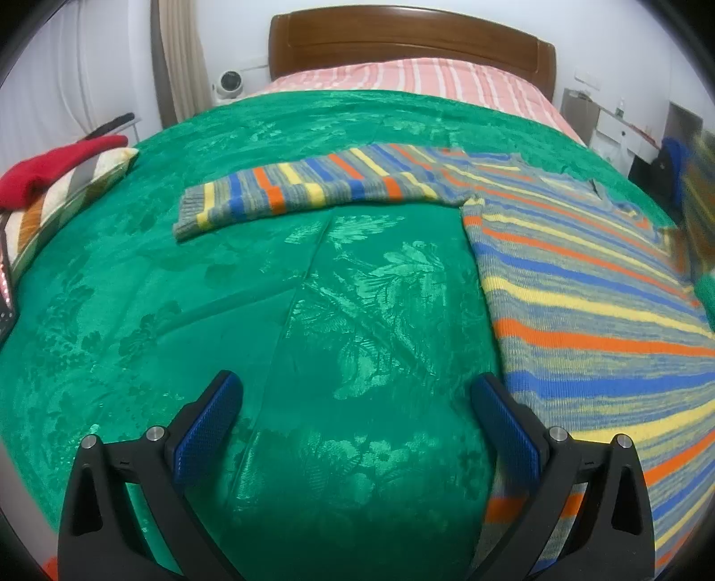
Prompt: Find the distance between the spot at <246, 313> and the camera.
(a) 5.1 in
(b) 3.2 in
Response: (a) 5.1 in

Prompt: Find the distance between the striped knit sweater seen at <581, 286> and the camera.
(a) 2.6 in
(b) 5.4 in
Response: (b) 5.4 in

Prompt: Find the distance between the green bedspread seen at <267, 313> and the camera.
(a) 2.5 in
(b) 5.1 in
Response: (b) 5.1 in

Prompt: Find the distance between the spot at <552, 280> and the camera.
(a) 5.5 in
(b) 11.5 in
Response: (a) 5.5 in

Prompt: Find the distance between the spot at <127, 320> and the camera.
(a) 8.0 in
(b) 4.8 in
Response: (b) 4.8 in

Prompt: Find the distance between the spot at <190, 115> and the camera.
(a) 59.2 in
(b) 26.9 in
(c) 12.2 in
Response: (a) 59.2 in

